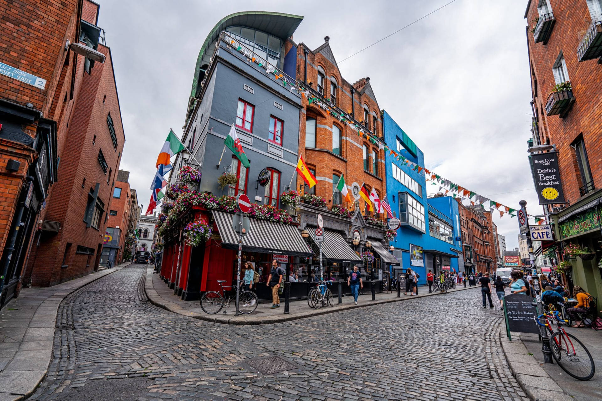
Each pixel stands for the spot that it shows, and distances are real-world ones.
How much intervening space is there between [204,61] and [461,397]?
2422 centimetres

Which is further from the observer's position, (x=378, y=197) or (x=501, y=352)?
(x=378, y=197)

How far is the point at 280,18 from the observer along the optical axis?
19.6m

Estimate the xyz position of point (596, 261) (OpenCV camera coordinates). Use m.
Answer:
(10.15, 2.10, 9.73)

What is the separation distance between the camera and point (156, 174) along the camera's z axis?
13500 mm

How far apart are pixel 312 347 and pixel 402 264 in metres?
22.5

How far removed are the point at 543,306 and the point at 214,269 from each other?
11.3 meters

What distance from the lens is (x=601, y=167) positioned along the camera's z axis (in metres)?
8.71

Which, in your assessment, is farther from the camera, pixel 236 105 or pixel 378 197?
pixel 378 197

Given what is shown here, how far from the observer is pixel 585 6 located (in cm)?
879

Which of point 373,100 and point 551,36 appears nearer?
point 551,36

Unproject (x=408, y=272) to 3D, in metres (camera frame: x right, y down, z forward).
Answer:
(7.97, 5.32, 20.95)

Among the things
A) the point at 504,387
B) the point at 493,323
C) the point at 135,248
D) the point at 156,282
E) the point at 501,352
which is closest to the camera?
the point at 504,387

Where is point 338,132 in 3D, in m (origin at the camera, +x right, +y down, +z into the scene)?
(2.87, -5.26, 21.86)

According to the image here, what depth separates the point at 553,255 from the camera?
538 inches

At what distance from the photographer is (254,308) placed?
399 inches

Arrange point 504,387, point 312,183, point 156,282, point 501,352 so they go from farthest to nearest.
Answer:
point 156,282 → point 312,183 → point 501,352 → point 504,387

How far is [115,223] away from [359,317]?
45613mm

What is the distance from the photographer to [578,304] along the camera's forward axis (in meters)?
9.46

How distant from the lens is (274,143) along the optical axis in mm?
16609

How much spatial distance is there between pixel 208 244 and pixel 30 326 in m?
6.34

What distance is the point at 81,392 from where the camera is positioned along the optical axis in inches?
149

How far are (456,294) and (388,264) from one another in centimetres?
653
